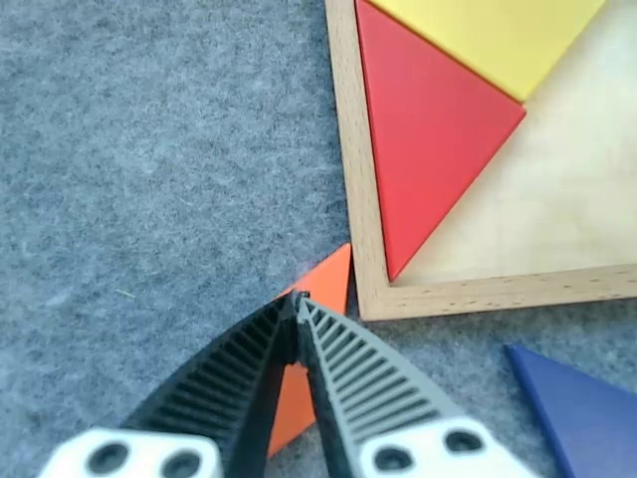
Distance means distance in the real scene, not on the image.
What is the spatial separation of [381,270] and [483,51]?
0.077m

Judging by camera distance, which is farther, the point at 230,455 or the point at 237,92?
the point at 237,92

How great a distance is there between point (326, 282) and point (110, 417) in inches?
3.08

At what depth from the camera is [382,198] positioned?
0.137 meters

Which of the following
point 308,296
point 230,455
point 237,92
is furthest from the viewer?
point 237,92

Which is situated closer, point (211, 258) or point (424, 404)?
point (424, 404)

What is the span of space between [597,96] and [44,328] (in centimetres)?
19.4

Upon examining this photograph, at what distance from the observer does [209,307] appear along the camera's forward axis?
0.471ft

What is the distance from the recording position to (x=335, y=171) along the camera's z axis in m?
0.149

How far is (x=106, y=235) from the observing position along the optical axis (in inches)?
5.88

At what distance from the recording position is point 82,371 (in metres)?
0.141

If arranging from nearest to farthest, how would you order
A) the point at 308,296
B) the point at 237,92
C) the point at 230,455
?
the point at 230,455
the point at 308,296
the point at 237,92

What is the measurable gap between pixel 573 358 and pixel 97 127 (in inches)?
6.79

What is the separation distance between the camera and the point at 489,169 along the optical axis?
145 millimetres

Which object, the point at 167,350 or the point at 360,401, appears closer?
the point at 360,401

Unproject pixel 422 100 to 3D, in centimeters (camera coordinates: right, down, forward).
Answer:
(3.3, -4.4, 14.2)

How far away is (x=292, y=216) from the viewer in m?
0.147

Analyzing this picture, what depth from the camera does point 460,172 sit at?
13.7 cm

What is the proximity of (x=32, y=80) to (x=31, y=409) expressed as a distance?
0.114m

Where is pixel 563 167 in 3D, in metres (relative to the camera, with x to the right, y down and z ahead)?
(0.078, -0.023, 0.144)

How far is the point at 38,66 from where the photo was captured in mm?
164

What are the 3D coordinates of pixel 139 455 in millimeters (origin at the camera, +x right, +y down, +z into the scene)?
(-28, 34, 71)
